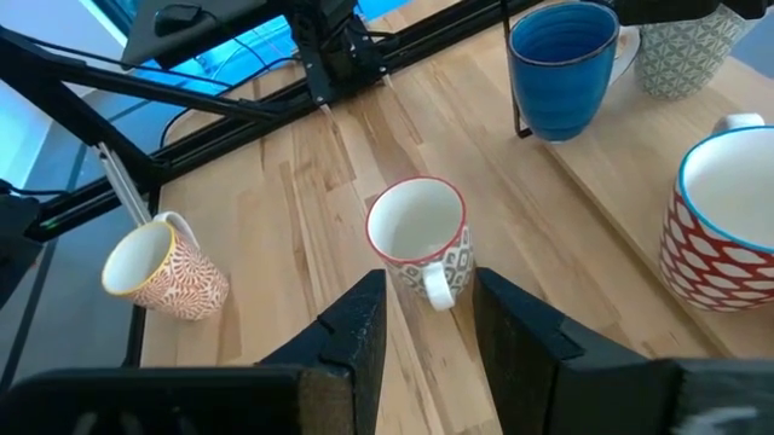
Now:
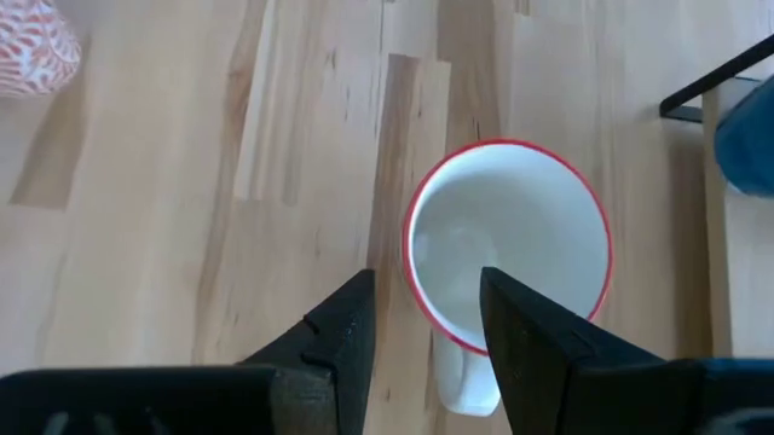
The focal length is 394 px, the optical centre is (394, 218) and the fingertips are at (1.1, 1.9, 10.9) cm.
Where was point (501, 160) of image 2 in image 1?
[407, 195]
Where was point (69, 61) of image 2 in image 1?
[224, 286]
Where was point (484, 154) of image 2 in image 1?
[395, 195]
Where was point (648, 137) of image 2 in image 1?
[521, 150]
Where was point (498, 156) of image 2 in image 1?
[403, 193]
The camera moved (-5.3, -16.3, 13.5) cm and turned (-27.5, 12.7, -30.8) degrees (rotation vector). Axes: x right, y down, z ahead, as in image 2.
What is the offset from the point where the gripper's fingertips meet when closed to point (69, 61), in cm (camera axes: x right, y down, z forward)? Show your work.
Same point in image 1: (224, 286)
Lens distortion: small
Without the rotation = (224, 286) rotated by (27.5, -12.7, 30.8) degrees = (129, -56)
Parallax in y = -56 − 61 = -117 px
Pixels from centre = -56 − 218 = -274 px
Depth = (focal length × move down − pixels from centre × move ahead) / parallax = (394 × (-16.3) − (-274) × 13.5) / (-117) = (-6422.2 − (-3699)) / (-117) = -2723.2 / (-117) = 23.3 cm
Right of the camera ≈ -19.5 cm
Down from the camera ≈ -9.4 cm
From the fingertips = (right, down, depth) − fingertips = (-19.5, -9.4, 23.3) − (1.1, 1.9, 10.9) = (-20.6, -11.3, 12.4) cm
If I closed now, would that point be between the fingertips? no
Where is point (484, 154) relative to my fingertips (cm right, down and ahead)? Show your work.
Same point in image 1: (395, 195)
Lens distortion: small
Without the rotation = (395, 195) rotated by (27.5, -12.7, 30.8) degrees = (373, -32)
Parallax in y = -32 − 154 = -186 px
Pixels from centre = -32 − 218 = -250 px
Depth = (focal length × move down − pixels from centre × move ahead) / parallax = (394 × (-16.3) − (-250) × 13.5) / (-186) = (-6422.2 − (-3375)) / (-186) = -3047.2 / (-186) = 16.4 cm
Right of the camera = (x − centre x) × depth / focal length = (484 − 394) × 16.4 / 394 = 3.7 cm
Down from the camera = (y − centre y) × depth / focal length = (154 − 218) × 16.4 / 394 = -2.7 cm
From the fingertips = (right, down, depth) − fingertips = (3.7, -2.7, 16.4) − (1.1, 1.9, 10.9) = (2.6, -4.6, 5.5) cm
If I closed now, would that point be between the fingertips? no
